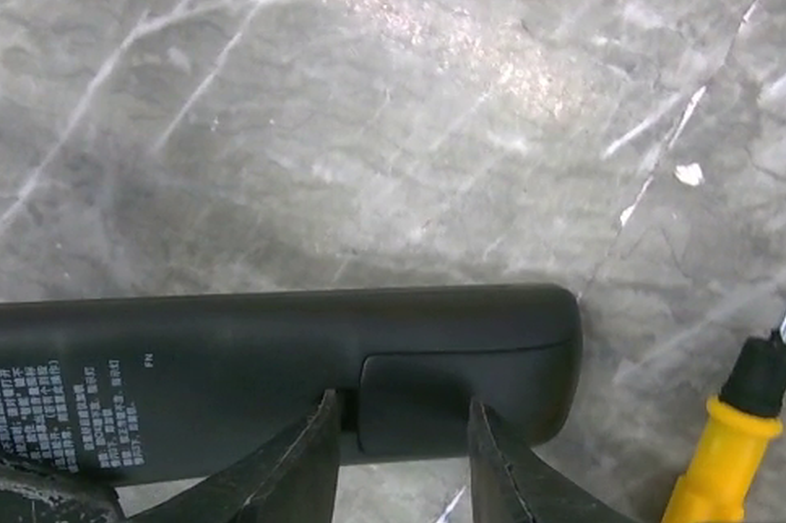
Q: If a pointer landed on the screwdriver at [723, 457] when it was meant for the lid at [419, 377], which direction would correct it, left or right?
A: left
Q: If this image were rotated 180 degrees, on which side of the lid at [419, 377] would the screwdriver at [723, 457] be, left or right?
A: left
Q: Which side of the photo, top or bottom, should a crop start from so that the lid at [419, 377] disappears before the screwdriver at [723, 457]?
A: top
